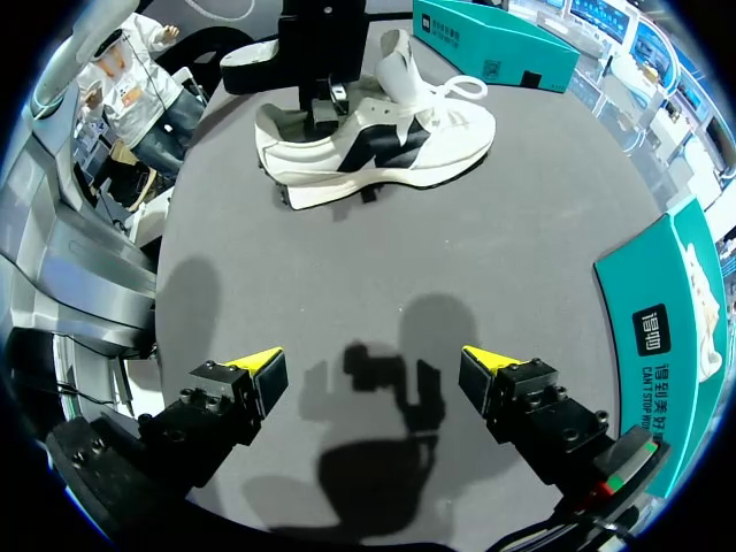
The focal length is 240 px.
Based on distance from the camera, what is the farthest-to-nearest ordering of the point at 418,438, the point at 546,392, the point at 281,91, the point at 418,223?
the point at 281,91 → the point at 418,223 → the point at 418,438 → the point at 546,392

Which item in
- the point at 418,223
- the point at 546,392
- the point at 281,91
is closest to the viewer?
the point at 546,392

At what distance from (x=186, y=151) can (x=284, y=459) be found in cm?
58.2

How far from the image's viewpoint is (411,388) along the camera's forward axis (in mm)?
204

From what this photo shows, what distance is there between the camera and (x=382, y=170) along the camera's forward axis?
0.255 metres

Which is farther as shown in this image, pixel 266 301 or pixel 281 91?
pixel 281 91

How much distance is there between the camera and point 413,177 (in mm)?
266

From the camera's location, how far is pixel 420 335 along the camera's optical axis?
221mm

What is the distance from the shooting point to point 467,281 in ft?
0.767

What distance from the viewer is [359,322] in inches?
9.07

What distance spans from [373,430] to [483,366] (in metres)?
0.161

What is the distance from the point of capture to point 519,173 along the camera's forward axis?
0.275 meters

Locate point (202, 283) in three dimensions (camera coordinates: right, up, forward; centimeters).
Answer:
(-22.0, -2.4, 26.0)

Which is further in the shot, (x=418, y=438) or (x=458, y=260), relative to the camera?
(x=458, y=260)

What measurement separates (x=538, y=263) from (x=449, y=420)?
7.58 inches

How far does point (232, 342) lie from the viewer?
23.2 centimetres

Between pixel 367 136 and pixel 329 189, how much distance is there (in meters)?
0.080

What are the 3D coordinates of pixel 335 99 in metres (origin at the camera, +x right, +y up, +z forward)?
(-0.029, 0.125, 0.153)

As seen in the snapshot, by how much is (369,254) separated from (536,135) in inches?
13.82

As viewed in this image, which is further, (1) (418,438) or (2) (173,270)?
(2) (173,270)

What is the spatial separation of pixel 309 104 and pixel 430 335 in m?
0.235

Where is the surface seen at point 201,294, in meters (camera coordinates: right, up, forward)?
(-0.219, -0.039, 0.255)

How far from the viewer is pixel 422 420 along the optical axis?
19.1 cm
